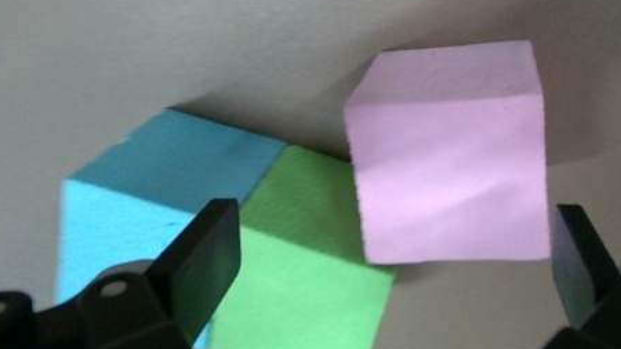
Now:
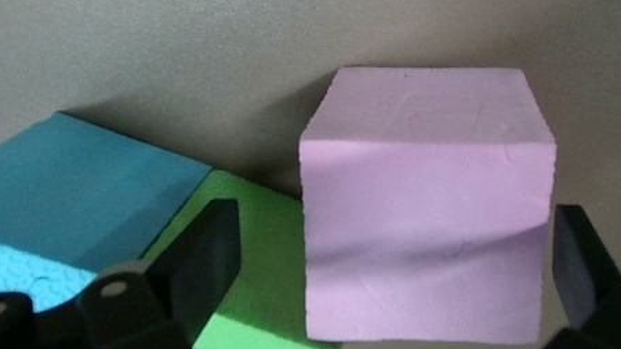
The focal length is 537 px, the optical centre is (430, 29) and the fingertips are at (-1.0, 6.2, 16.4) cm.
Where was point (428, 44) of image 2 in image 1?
[449, 27]
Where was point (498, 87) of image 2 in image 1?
[506, 56]
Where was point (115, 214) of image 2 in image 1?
[216, 179]
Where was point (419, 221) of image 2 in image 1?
[442, 164]
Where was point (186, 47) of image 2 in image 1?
[257, 48]
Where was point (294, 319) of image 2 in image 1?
[357, 247]
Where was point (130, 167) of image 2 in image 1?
[224, 146]
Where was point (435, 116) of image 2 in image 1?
[450, 82]
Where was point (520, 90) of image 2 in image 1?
[525, 56]
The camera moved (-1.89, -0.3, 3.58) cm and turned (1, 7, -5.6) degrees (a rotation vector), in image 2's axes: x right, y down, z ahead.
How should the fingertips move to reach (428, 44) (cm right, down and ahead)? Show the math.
In image 1: (449, 27)
Lens distortion: small
Without the rotation = (449, 27) rotated by (-1, -7, 5.6) degrees = (383, 35)
Disparity in x = 383 - 428 = -45 px
Pixels from centre = 383 - 430 = -47 px
Depth = (focal length × move right - pixels from centre × move ahead) / disparity = (537 × (-1.89) - (-47) × 3.58) / (-45) = (-1014.93 - (-168.26)) / (-45) = -846.67 / (-45) = 18.8 cm
Right of the camera = (x - centre x) × depth / focal length = (428 - 430) × 18.8 / 537 = -0.1 cm
Down from the camera = (y - centre y) × depth / focal length = (44 - 29) × 18.8 / 537 = 0.5 cm
From the fingertips = (right, down, depth) - fingertips = (-0.1, 0.5, 18.8) - (-1.0, 6.2, 16.4) = (0.9, -5.7, 2.4) cm
Between the fingers? no
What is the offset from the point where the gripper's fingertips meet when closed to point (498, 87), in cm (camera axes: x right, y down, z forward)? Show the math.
In image 1: (506, 56)
Lens distortion: small
Without the rotation = (506, 56) rotated by (-1, -7, 5.6) degrees = (437, 69)
Disparity in x = 437 - 498 = -61 px
Pixels from centre = 437 - 430 = 7 px
Depth = (focal length × move right - pixels from centre × move ahead) / disparity = (537 × (-1.89) - 7 × 3.58) / (-61) = (-1014.93 - 25.06) / (-61) = -1039.99 / (-61) = 17.0 cm
Right of the camera = (x - centre x) × depth / focal length = (498 - 430) × 17.0 / 537 = 2.2 cm
Down from the camera = (y - centre y) × depth / focal length = (87 - 29) × 17.0 / 537 = 1.8 cm
From the fingertips = (right, down, depth) - fingertips = (2.2, 1.8, 17.0) - (-1.0, 6.2, 16.4) = (3.2, -4.4, 0.6) cm
Between the fingers? no
